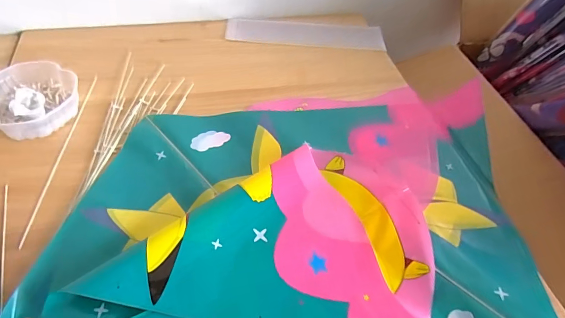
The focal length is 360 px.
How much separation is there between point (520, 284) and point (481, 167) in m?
0.246

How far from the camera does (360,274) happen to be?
47.7 centimetres

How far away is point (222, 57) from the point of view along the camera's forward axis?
0.764 metres

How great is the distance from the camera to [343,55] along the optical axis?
800 mm

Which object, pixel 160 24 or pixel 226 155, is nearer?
pixel 226 155

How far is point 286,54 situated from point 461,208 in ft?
1.497

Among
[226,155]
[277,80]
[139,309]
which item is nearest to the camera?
[139,309]

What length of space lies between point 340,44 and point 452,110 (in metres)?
0.271

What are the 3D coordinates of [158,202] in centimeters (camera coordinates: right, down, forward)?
(-18.1, 6.3, 51.4)

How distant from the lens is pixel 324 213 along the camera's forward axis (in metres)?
0.519

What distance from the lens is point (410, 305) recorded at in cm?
45.3

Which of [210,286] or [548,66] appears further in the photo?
[548,66]

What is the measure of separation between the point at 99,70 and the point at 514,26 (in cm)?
91.2

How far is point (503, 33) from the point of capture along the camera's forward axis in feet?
2.981

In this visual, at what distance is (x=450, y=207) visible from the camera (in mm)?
574

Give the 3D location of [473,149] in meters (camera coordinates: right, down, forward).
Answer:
(0.349, -0.017, 0.710)

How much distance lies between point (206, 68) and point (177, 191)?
0.305 m

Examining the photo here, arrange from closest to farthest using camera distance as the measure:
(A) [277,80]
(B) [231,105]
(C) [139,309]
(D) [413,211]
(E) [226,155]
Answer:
(C) [139,309] < (D) [413,211] < (E) [226,155] < (B) [231,105] < (A) [277,80]

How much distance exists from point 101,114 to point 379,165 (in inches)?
19.12

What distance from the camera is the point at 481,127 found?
74.0 cm

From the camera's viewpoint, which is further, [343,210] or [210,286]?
[343,210]

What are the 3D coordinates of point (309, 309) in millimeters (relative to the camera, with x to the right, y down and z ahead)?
(31, 182, 438)

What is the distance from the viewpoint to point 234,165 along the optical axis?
22.91 inches
